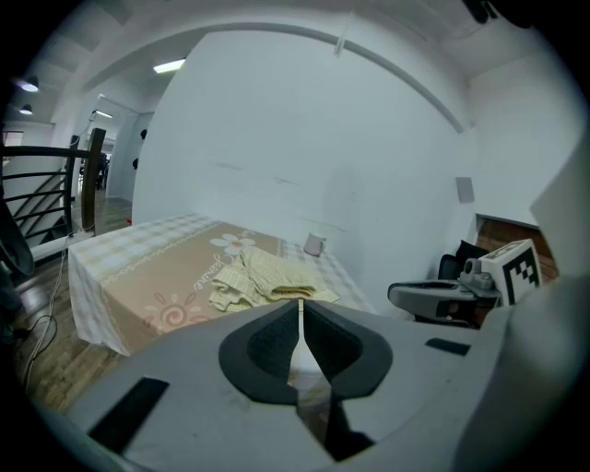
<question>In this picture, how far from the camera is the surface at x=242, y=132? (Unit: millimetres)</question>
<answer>approx. 578 millimetres</answer>
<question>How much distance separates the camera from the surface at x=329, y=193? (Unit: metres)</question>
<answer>approx. 0.680 metres</answer>
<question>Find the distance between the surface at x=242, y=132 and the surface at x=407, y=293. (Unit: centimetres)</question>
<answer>approx. 83.9 centimetres</answer>
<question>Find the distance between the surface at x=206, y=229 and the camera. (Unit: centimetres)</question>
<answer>approx. 50.7 centimetres</answer>
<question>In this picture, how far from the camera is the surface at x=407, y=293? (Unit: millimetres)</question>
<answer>approx. 135 millimetres</answer>
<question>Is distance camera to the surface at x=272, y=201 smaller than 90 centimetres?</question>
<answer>yep</answer>
